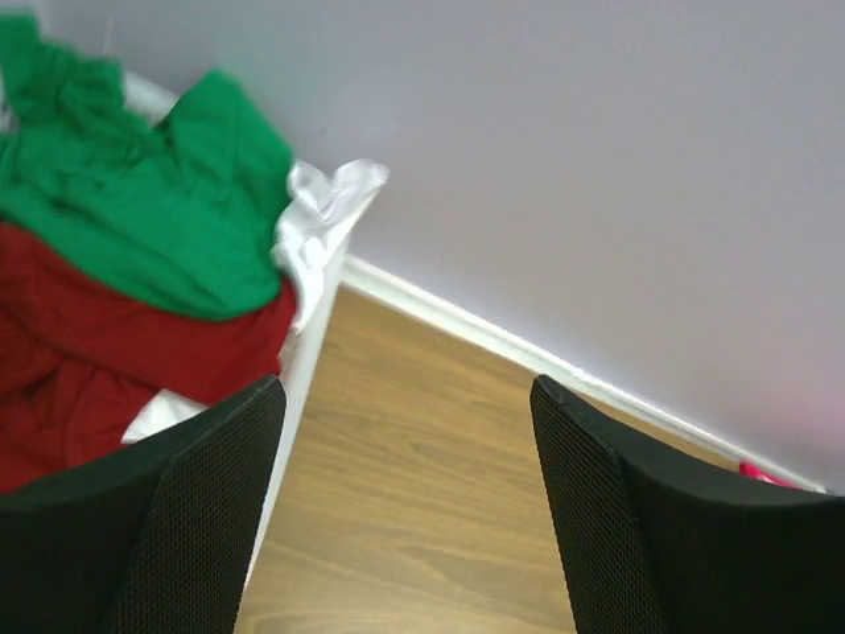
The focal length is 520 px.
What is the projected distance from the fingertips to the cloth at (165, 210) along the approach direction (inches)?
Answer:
7.6 inches.
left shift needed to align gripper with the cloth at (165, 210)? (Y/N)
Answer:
Y.
